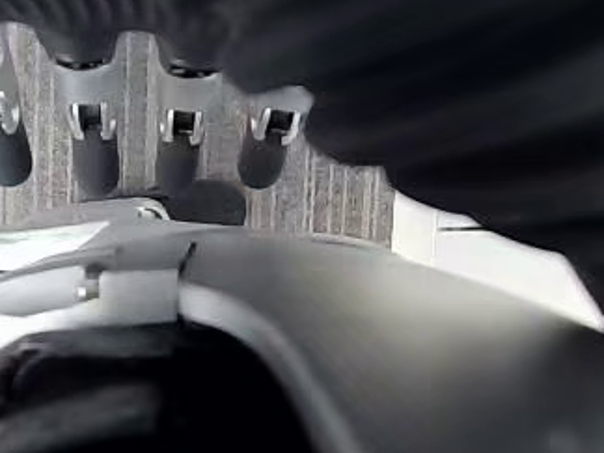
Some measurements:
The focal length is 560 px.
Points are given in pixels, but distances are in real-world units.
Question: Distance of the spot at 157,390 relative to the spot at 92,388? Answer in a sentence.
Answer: Measured point to point, the spot at 92,388 and the spot at 157,390 are 0.4 inches apart.

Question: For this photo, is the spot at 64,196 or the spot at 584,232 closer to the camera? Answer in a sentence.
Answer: Between the spot at 64,196 and the spot at 584,232, the lens is nearest to the spot at 584,232.

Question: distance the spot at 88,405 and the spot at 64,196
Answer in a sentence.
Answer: A string stretched from the spot at 88,405 to the spot at 64,196 would measure 19.9 inches.

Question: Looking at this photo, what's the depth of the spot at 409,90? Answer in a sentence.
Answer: The estimated depth of the spot at 409,90 from the camera is 2.5 inches.

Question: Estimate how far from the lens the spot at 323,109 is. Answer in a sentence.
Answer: The camera depth at the spot at 323,109 is 3.1 inches.

